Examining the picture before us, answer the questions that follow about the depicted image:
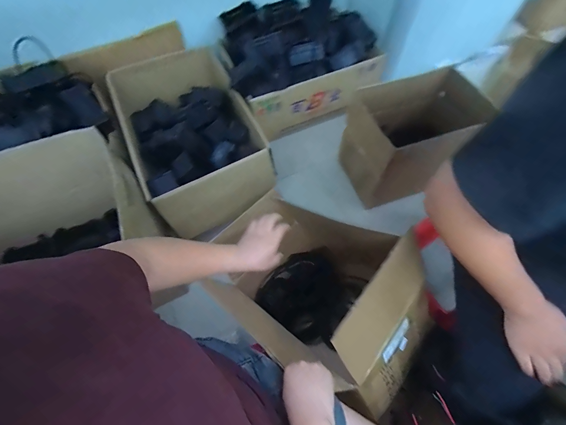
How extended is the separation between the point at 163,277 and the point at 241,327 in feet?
0.969

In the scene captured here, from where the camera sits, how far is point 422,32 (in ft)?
4.658

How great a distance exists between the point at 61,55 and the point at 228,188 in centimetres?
101.7

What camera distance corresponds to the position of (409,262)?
0.585 metres

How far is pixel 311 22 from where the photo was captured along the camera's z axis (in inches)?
50.39

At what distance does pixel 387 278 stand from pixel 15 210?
1.286m

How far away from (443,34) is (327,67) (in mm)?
738

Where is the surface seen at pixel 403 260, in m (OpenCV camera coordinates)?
(0.238, 0.094, 0.566)

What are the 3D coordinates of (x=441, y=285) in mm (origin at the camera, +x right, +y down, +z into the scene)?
(584, 268, 1050)

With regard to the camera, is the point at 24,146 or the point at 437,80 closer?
the point at 24,146

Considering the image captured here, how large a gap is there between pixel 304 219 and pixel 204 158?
0.488 m

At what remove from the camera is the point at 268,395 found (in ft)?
1.435

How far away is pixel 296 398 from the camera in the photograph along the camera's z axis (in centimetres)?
39.7

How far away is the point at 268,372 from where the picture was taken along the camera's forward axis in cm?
47.7

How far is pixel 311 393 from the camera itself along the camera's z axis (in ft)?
1.315

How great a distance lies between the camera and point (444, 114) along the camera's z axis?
4.154 feet

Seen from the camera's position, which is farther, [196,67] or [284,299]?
[196,67]

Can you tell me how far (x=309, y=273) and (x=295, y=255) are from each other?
0.310 feet

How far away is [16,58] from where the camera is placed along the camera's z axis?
120.3 cm

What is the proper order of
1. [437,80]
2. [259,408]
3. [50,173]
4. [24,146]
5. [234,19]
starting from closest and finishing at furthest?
[259,408] → [24,146] → [50,173] → [437,80] → [234,19]

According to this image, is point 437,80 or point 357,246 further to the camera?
point 437,80

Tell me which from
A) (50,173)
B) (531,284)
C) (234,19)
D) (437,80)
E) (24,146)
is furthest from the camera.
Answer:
(234,19)

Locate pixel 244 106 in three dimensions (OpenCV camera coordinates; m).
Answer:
(-0.162, -0.449, 1.217)
